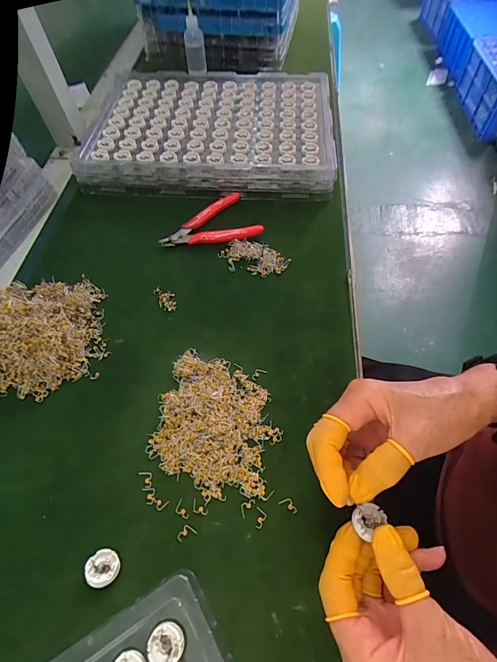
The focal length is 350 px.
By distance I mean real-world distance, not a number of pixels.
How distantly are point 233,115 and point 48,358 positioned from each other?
16.87 inches

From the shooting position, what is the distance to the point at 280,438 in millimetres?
307

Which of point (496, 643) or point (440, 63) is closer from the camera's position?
point (496, 643)

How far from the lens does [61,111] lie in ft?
1.650

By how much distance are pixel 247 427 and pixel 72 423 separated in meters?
0.161

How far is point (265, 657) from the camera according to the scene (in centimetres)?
23.4

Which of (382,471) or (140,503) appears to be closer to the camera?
(382,471)

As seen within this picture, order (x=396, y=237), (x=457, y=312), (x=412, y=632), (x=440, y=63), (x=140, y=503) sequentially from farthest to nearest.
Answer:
(x=440, y=63)
(x=396, y=237)
(x=457, y=312)
(x=140, y=503)
(x=412, y=632)

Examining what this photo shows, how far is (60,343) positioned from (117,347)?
5.1 cm

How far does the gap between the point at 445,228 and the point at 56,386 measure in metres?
1.531

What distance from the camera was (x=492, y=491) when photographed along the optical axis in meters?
0.338

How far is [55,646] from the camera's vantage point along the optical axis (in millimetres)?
232

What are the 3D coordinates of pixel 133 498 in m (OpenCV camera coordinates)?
(-0.094, 0.137, 0.283)

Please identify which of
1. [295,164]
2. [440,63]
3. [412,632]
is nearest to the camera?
[412,632]

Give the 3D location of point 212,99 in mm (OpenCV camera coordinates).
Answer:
(-56, -363, 544)

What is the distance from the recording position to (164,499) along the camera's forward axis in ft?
0.930

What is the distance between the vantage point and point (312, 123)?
50.1 cm

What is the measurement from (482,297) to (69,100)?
4.383ft

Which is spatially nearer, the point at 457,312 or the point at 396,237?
the point at 457,312

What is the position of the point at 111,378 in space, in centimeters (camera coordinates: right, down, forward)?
(-13.5, 4.6, 34.0)

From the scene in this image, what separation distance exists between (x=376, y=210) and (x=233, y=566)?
4.797 feet

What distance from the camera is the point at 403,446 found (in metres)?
0.219

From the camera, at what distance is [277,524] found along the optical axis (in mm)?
274
